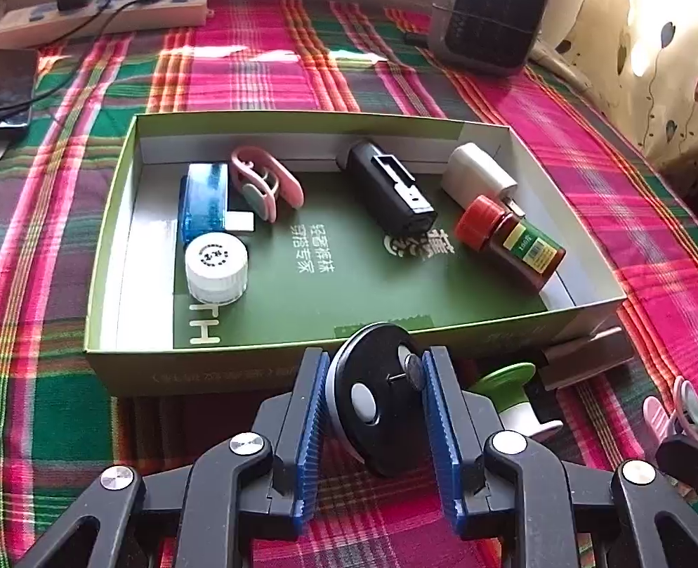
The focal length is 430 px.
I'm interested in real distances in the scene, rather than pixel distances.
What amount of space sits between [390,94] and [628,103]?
0.435 meters

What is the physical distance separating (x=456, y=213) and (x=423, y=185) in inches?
1.12

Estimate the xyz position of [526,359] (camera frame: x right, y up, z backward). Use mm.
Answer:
(85, -38, -195)

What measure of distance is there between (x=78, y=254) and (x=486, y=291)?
21.2 centimetres

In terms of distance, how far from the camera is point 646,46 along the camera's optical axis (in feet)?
1.496

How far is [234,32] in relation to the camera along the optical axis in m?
0.366

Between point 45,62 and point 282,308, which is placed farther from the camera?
point 45,62

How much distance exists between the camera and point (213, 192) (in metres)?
0.204

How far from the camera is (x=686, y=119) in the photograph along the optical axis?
0.477 m

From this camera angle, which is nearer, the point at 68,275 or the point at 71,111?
the point at 68,275

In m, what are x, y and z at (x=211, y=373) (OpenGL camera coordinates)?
(-0.049, -0.032, -0.147)

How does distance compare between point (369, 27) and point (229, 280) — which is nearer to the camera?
point (229, 280)

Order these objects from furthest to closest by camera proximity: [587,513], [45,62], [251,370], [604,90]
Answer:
[604,90] > [45,62] > [251,370] > [587,513]

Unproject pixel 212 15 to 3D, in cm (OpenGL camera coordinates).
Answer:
(-15.6, 29.2, -39.4)

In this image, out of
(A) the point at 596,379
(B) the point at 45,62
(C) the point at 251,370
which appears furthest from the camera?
(B) the point at 45,62

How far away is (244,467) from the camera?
7.5 centimetres

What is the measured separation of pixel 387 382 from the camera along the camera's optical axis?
0.371 feet

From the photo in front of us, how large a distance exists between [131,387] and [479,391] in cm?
13.1

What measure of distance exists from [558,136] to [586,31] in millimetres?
346

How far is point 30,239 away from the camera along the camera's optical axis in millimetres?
184

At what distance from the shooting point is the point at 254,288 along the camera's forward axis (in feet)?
0.636

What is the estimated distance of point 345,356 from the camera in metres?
0.112

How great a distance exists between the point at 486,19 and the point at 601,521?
1.449ft
